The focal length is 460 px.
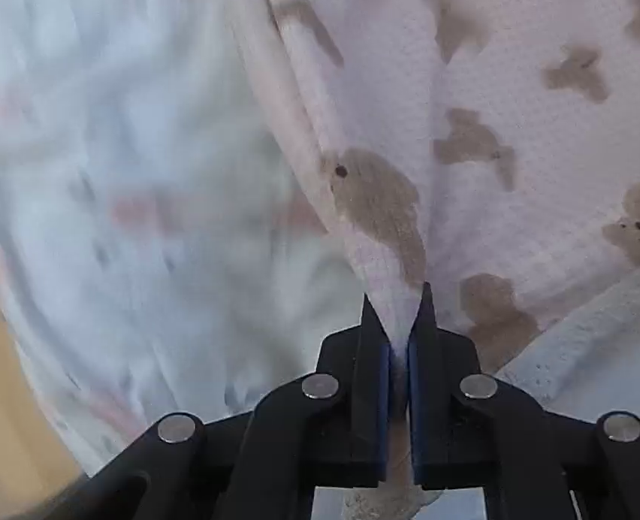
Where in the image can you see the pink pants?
(513, 28)

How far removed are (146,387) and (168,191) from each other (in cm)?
7.8

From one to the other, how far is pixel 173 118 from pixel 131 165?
0.026 meters

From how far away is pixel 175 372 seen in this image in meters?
0.174

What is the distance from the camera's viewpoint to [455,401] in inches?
3.01

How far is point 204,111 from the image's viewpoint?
180 millimetres

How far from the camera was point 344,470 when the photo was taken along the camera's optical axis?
70 millimetres

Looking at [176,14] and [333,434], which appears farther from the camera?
[176,14]

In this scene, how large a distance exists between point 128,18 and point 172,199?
0.090 m

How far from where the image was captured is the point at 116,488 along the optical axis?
0.201ft

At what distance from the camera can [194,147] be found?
179 mm

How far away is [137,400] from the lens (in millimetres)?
171

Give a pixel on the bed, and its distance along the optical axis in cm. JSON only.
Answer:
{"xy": [92, 58], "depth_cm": 17.7}

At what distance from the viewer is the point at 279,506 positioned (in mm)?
58

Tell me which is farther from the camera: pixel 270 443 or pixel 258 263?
pixel 258 263

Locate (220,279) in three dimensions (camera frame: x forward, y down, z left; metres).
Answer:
(0.177, 0.008, 0.039)

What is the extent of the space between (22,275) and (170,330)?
0.071 metres

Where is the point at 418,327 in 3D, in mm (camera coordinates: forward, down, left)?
(97, 15, -21)
